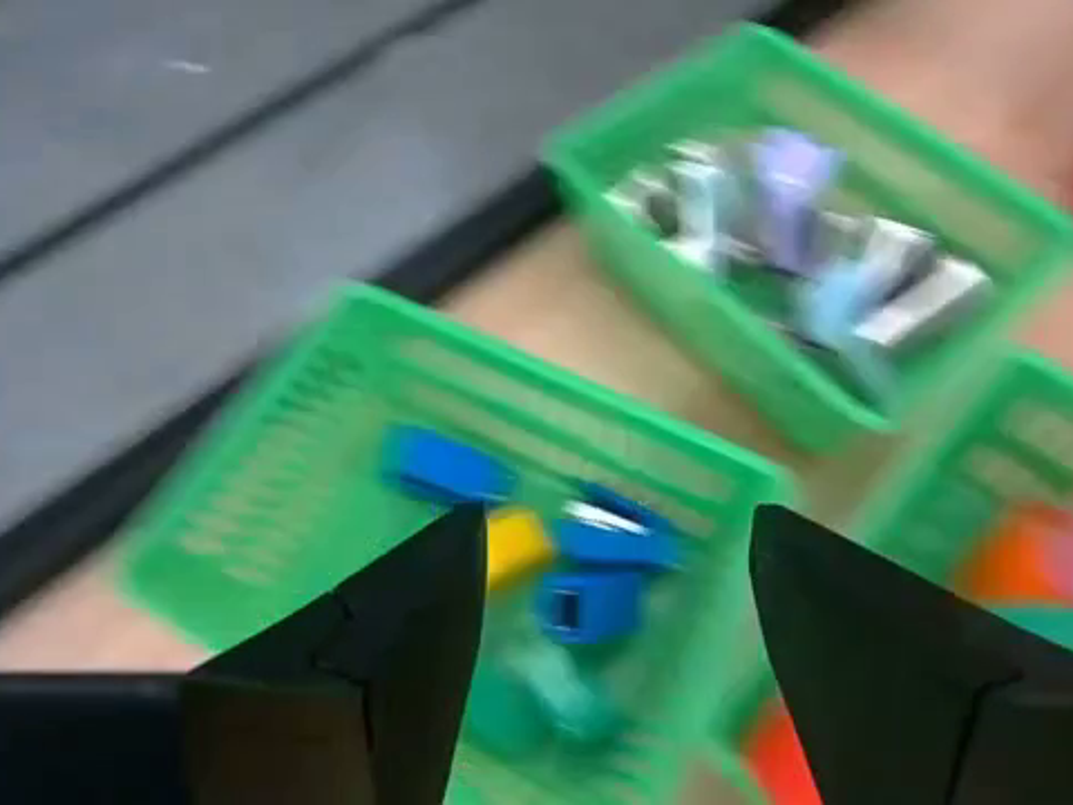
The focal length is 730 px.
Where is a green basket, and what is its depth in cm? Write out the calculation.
Location: (749, 86)
Opposite edges: (688, 348), (899, 111)
Span in pixels = √((899 - 688)² + (348 - 111)²) = 317 px
Physical span ≈ 12.1 cm
Distance = focal length × physical span / span in pixels = 730 × 12.1 / 317 = 27.9 cm
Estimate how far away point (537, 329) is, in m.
0.281
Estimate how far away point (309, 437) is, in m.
0.213
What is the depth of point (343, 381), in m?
0.228
